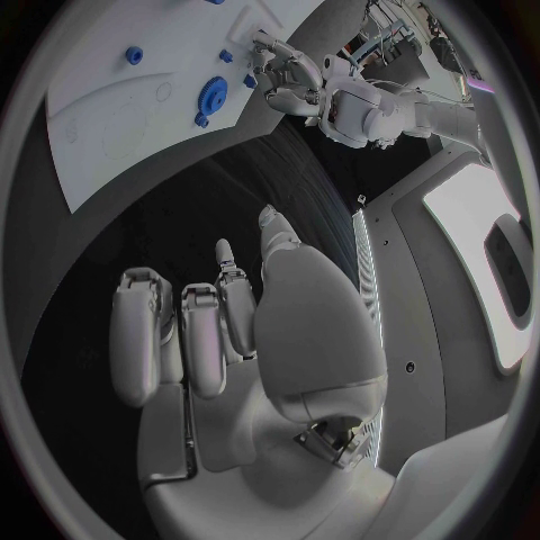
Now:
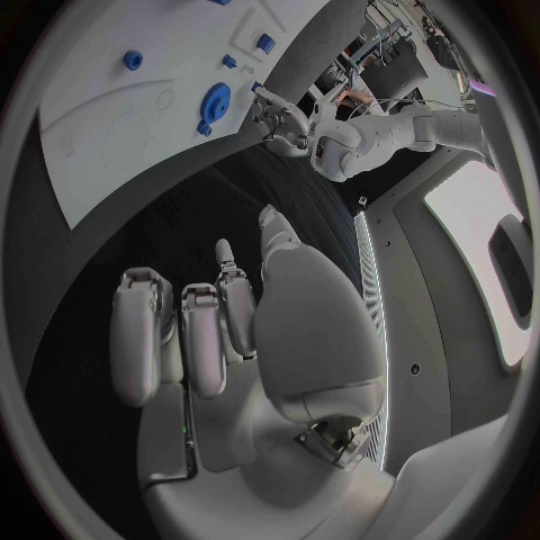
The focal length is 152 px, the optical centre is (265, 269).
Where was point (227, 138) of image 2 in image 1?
[225, 131]
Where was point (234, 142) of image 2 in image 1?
[232, 135]
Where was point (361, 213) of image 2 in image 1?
[360, 211]
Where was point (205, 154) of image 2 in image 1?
[202, 146]
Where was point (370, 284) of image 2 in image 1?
[367, 281]
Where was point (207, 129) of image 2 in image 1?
[204, 121]
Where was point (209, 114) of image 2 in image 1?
[206, 106]
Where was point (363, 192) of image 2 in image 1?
[363, 190]
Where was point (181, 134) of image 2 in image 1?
[179, 125]
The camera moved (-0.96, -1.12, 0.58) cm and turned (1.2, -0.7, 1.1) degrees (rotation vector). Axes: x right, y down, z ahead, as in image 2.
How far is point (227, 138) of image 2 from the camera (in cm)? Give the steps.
In image 1: (225, 131)
Lens distortion: too large to triangulate
Depth by eye ≈ 33.0 cm
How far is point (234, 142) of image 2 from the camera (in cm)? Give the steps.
In image 1: (232, 135)
Lens distortion: too large to triangulate
Depth by eye ≈ 37.9 cm
